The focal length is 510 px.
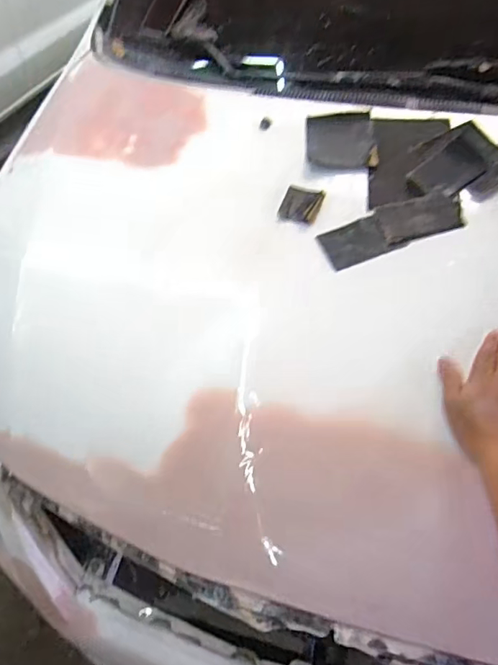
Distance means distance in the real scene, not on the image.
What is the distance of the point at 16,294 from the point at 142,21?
761mm

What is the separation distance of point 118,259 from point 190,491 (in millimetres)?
374

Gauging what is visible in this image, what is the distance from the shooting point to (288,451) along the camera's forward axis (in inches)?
25.44

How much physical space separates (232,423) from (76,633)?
0.454 metres

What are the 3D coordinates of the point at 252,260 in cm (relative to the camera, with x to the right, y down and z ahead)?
(0.5, -10.7, 75.2)

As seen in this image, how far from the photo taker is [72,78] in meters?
1.115

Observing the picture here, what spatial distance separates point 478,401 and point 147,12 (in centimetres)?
111.9

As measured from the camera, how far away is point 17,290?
803 millimetres

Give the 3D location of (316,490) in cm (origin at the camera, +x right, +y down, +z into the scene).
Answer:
(8.3, 19.5, 63.7)

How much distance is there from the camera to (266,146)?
2.903 feet

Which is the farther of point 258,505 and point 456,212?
point 456,212

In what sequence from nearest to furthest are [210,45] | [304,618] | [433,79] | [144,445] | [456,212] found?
[304,618] → [144,445] → [456,212] → [433,79] → [210,45]

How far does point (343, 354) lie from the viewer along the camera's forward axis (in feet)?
2.211

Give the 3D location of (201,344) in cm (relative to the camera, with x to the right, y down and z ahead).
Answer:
(-6.5, 1.6, 70.2)

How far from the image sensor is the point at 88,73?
1109 mm

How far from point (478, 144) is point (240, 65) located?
1.657ft

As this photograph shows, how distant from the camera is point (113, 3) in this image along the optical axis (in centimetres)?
121.2

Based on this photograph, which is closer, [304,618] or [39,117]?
[304,618]

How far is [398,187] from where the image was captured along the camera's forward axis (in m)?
0.801

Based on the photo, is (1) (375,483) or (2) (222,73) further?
(2) (222,73)

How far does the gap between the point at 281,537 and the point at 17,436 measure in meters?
0.396

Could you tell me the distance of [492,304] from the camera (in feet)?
2.224

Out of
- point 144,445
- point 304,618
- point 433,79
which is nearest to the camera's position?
point 304,618
